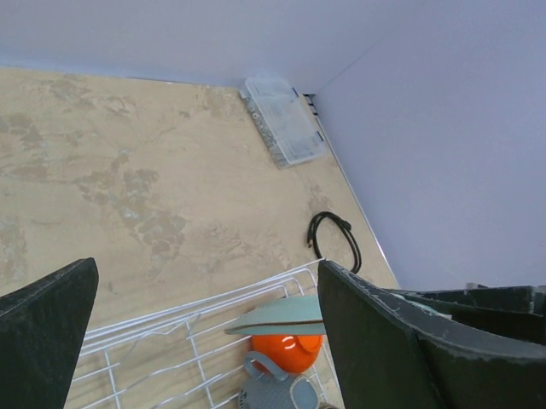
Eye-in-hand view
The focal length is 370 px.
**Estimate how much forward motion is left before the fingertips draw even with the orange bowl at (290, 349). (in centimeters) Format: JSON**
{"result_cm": 10.4}

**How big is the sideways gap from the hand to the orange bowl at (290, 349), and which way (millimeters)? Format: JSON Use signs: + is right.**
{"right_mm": 96}

